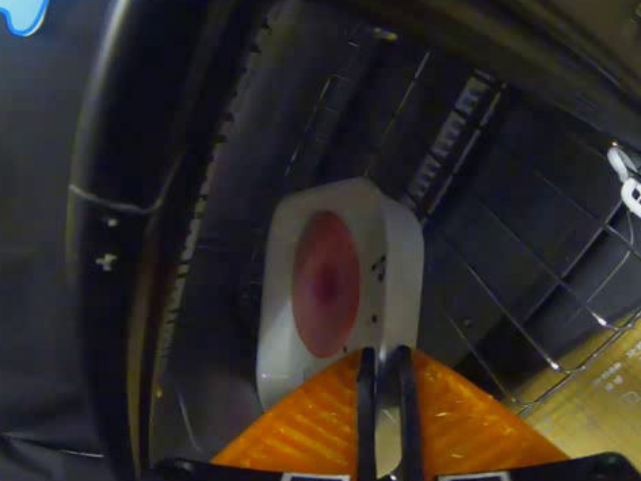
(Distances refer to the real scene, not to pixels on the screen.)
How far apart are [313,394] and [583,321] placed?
4.40 inches

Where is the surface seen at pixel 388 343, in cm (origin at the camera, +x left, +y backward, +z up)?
(-2.1, -14.1, -4.0)

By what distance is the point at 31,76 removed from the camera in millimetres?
379

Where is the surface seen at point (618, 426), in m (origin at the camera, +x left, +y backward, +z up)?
(-0.115, -0.133, -0.097)

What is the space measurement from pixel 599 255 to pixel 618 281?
0.015 meters

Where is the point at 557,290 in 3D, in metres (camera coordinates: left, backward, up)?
(-0.098, -0.165, -0.028)

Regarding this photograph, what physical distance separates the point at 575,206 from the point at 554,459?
0.124 metres

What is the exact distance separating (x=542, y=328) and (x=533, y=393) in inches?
1.40

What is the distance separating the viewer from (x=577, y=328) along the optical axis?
6.05 inches

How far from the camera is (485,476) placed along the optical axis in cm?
6.8

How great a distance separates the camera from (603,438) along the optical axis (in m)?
0.138

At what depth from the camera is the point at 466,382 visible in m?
0.118

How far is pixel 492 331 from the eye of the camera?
0.194m

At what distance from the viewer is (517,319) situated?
181 millimetres

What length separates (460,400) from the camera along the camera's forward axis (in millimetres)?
108

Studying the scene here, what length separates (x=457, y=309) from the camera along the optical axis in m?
0.219
